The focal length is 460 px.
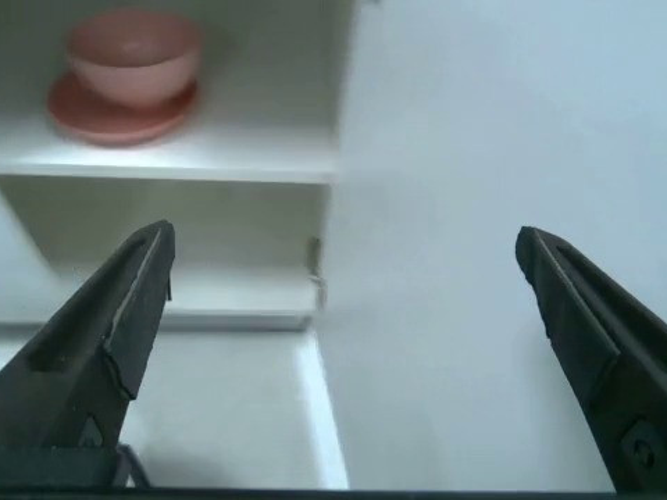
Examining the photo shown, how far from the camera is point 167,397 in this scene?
0.734 metres

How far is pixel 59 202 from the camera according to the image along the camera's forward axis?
78.0 cm

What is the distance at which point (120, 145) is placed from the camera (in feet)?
1.589

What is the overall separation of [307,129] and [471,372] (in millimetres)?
359

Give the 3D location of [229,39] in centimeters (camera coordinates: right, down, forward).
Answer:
(-14.7, -30.0, 64.5)

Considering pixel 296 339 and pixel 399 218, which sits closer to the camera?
pixel 399 218

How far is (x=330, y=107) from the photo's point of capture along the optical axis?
22.15 inches

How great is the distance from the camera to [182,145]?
49.8cm

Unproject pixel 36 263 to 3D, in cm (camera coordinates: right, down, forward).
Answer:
(-37.0, 1.7, 55.5)

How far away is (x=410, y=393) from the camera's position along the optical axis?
37.3cm

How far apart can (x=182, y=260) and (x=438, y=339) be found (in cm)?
53.0

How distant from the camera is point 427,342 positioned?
323 mm

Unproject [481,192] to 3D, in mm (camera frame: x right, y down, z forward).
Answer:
(72, -28, 225)

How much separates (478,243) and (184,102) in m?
0.409

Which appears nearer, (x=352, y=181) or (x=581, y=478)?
(x=581, y=478)

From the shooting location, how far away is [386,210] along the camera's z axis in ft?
1.200

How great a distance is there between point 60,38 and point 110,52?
0.141m

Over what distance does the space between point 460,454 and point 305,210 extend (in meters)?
0.563

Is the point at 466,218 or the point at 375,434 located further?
the point at 375,434

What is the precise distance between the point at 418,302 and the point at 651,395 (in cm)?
24.7

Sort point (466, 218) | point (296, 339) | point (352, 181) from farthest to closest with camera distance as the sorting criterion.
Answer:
point (296, 339)
point (352, 181)
point (466, 218)

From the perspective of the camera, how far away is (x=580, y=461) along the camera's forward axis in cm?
18.9

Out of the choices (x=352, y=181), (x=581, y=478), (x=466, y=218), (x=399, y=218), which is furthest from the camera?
(x=352, y=181)
